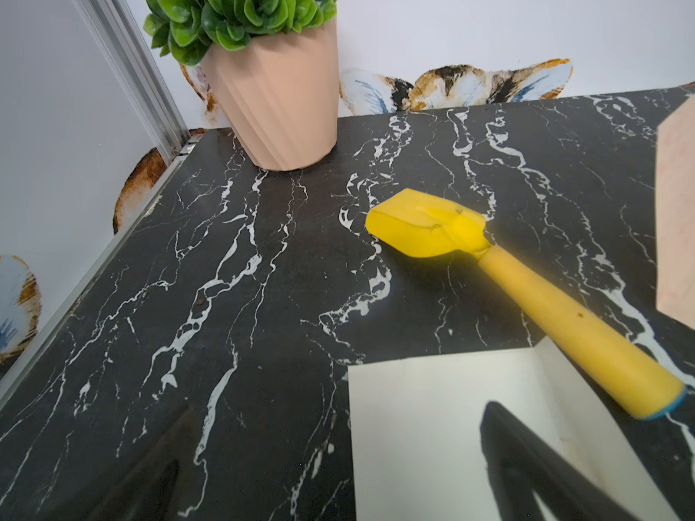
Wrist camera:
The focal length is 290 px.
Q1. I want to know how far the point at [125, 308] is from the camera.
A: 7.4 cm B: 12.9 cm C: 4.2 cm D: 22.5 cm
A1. D

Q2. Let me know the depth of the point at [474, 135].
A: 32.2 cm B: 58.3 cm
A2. A

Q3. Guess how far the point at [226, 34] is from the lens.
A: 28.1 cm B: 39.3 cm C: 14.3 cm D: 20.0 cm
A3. D

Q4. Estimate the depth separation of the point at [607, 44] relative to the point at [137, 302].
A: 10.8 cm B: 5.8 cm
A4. A

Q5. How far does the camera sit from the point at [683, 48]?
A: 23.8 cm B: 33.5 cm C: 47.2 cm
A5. B

